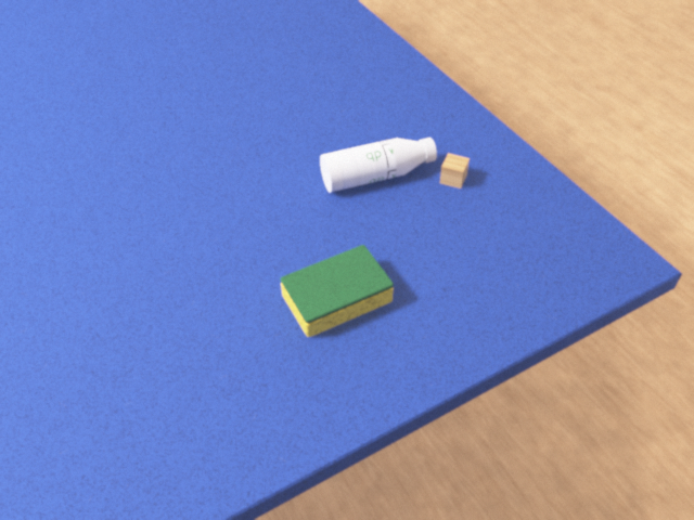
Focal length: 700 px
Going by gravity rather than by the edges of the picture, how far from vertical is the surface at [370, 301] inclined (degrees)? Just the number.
1
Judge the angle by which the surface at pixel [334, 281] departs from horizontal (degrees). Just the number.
0
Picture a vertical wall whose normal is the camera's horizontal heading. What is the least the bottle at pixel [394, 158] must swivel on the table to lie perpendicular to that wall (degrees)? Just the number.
72
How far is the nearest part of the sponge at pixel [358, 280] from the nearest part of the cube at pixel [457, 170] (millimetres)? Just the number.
165
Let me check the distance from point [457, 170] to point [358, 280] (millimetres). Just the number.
215
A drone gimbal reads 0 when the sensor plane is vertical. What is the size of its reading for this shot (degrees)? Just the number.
48
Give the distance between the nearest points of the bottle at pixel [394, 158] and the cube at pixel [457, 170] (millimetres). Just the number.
13
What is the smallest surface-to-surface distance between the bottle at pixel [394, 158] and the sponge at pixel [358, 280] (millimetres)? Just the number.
110
